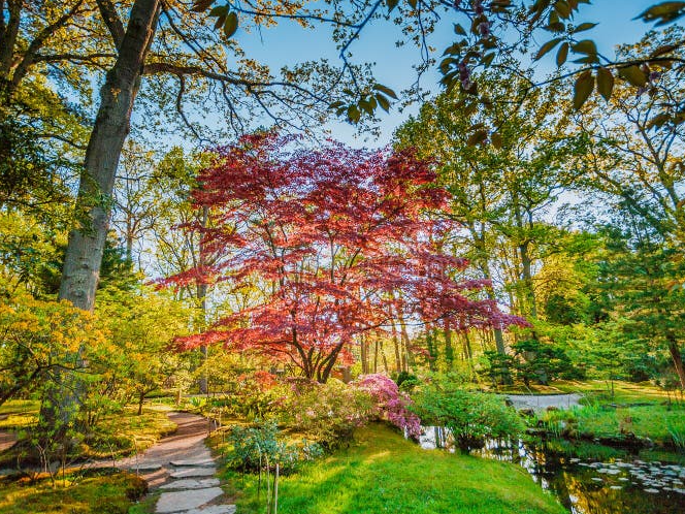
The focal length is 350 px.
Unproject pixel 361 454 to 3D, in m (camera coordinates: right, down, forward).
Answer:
(0.31, 3.09, 5.51)

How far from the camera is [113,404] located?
3864 mm

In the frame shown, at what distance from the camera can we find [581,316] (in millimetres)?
16621

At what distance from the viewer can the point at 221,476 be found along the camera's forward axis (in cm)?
469

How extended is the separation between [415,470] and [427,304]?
2.57m

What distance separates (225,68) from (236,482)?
720 cm

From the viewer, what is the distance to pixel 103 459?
5.04 meters

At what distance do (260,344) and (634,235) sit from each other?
13.4 metres

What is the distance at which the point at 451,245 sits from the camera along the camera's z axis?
45.6ft

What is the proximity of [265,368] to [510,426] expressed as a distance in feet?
20.1

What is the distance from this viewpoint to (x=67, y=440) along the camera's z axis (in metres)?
4.38

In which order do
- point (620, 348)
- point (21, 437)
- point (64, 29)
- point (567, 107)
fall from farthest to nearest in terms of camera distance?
1. point (567, 107)
2. point (620, 348)
3. point (64, 29)
4. point (21, 437)

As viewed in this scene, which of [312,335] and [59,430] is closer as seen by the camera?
[59,430]

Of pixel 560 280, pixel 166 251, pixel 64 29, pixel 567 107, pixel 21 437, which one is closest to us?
pixel 21 437

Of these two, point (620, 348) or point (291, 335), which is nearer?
point (291, 335)

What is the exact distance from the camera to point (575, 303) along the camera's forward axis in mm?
17020

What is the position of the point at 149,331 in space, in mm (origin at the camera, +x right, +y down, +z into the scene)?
(-3581, 1384, 6601)

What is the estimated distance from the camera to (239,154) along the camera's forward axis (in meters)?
6.32

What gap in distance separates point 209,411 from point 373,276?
5984 millimetres

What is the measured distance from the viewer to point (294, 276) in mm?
6647

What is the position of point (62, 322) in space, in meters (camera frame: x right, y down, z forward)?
(-2.62, 0.61, 3.36)

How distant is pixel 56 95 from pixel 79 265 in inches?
259
